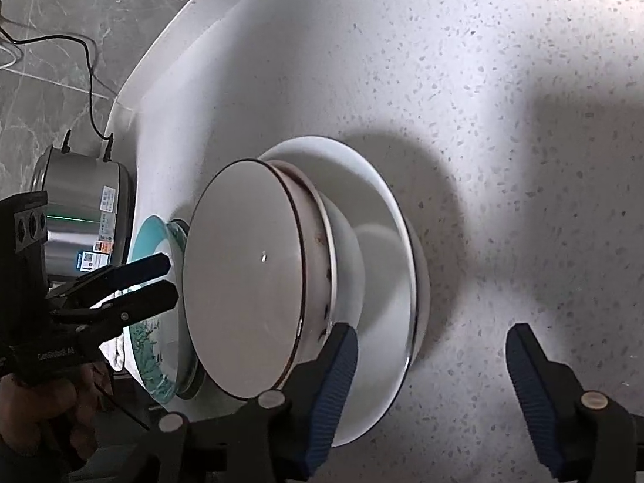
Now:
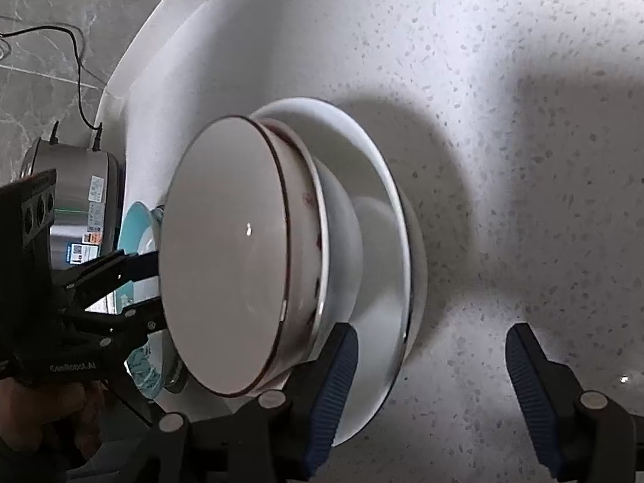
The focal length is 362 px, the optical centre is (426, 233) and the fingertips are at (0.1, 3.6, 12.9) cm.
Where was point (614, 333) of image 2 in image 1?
[595, 348]
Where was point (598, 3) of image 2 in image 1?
[590, 47]
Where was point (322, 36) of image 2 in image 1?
[334, 67]
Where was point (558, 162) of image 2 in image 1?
[548, 197]
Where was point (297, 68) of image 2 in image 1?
[310, 97]
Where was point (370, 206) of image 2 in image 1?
[377, 232]
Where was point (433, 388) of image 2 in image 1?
[435, 395]
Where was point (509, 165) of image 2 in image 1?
[506, 198]
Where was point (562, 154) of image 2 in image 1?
[552, 189]
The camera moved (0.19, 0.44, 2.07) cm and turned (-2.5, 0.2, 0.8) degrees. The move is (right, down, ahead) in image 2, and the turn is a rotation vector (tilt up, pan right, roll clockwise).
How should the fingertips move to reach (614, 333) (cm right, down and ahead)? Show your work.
In image 1: (595, 348)
Lens distortion: large, but it has little effect on this depth
With the camera's turn undone = (595, 348) rotated by (2.5, -0.2, -0.8) degrees = (593, 328)
Parallax in x = 593 - 614 = -21 px
Pixels from centre = 593 - 426 = 167 px
Depth = (focal length · move right - pixels from centre · move ahead) / parallax = (362 · 0.19 - 167 · 2.07) / (-21) = (68.78 - 345.69) / (-21) = -276.91 / (-21) = 13.2 cm
Right of the camera ≈ 7.9 cm
Down from the camera ≈ 4.2 cm
Offset = (right, down, depth) - fingertips = (7.9, 4.2, 13.2) - (0.1, 3.6, 12.9) = (7.8, 0.6, 0.3) cm
Between the fingers? no
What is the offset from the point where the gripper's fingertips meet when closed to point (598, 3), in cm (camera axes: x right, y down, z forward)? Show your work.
In image 1: (590, 47)
Lens distortion: too large to triangulate
Depth ≈ 13.3 cm
Right of the camera ≈ 8.3 cm
Down from the camera ≈ -11.1 cm
Offset = (right, down, depth) - fingertips = (8.3, -11.1, 13.3) - (0.1, 3.6, 12.9) = (8.2, -14.7, 0.4) cm
Between the fingers? no
